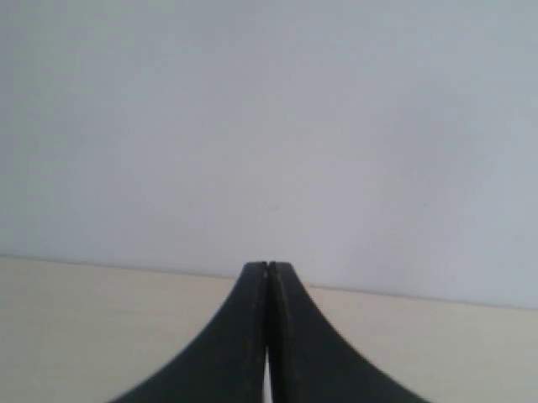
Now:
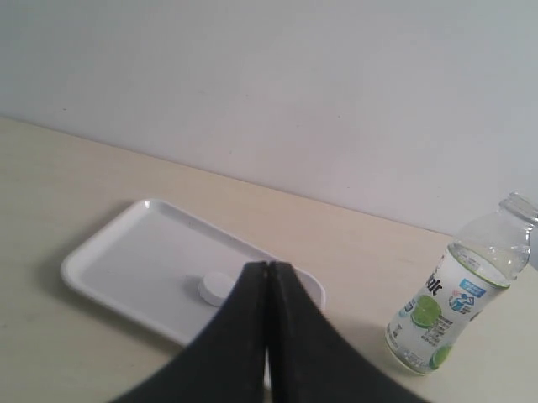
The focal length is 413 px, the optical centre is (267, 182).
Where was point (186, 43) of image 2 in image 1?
[251, 168]
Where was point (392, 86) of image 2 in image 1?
[475, 166]
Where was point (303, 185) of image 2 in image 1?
[397, 283]
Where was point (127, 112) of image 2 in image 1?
[206, 240]
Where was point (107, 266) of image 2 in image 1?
out of view
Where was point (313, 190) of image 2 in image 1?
[410, 287]
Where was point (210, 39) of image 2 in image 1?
[274, 161]
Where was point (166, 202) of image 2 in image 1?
hidden
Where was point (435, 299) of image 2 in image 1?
out of view
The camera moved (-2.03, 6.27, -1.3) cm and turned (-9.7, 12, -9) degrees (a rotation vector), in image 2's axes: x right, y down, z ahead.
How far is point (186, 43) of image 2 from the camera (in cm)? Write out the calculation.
In image 1: (251, 168)
Lens distortion: small
Without the rotation = (251, 168) rotated by (9.7, -12, 9) degrees = (169, 86)
Parallax in y = 86 - 43 = 43 px
Pixels from centre = 86 - 182 = -96 px
Depth = (focal length × move down - pixels from centre × move ahead) / parallax = (413 × 6.27 - (-96) × (-1.3)) / 43 = (2589.51 - 124.8) / 43 = 2464.71 / 43 = 57.3 cm
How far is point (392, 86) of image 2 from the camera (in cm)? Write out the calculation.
In image 1: (475, 166)
Lens distortion: small
Without the rotation = (475, 166) rotated by (9.7, -12, 9) degrees = (383, 123)
Parallax in y = 123 - 86 = 37 px
Pixels from centre = 123 - 182 = -59 px
Depth = (focal length × move down - pixels from centre × move ahead) / parallax = (413 × 6.27 - (-59) × (-1.3)) / 37 = (2589.51 - 76.7) / 37 = 2512.81 / 37 = 67.9 cm
